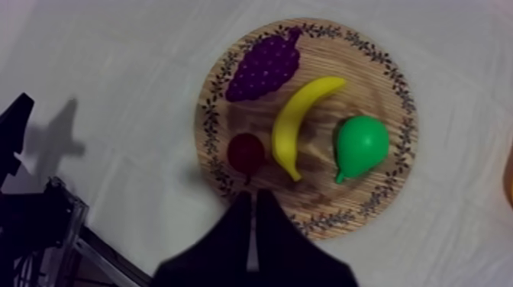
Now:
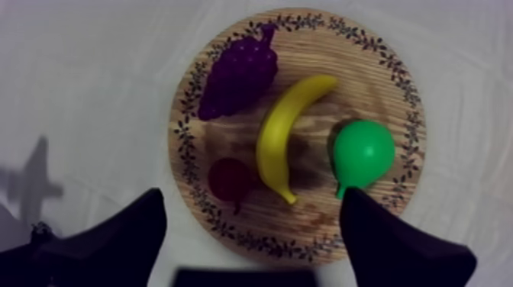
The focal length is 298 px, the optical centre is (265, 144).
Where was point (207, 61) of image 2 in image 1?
[239, 52]
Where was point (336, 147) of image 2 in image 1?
[339, 138]
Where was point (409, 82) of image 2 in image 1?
[407, 92]
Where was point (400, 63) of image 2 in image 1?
[401, 76]
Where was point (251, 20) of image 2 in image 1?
[281, 24]
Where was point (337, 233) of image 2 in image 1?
[332, 213]
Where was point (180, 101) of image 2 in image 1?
[211, 82]
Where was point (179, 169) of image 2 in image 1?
[202, 140]
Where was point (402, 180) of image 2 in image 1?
[393, 174]
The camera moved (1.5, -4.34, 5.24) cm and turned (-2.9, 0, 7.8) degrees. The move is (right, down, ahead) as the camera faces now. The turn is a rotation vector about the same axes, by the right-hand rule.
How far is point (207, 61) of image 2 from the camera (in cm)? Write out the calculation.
Same point in image 1: (239, 52)
Lens distortion: small
Corrected for the turn = (239, 52) rotated by (2.9, 0, -7.8) degrees = (225, 40)
Parallax in y = 40 - 61 = -21 px
Pixels from centre = 40 - 144 = -104 px
Depth = (focal length * move down - pixels from centre * move ahead) / parallax = (298 * (-4.34) - (-104) * 5.24) / (-21) = (-1293.32 - (-544.96)) / (-21) = -748.36 / (-21) = 35.6 cm
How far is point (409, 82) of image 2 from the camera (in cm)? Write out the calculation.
Same point in image 1: (407, 92)
Lens distortion: too large to triangulate
Depth by eye ≈ 31.7 cm
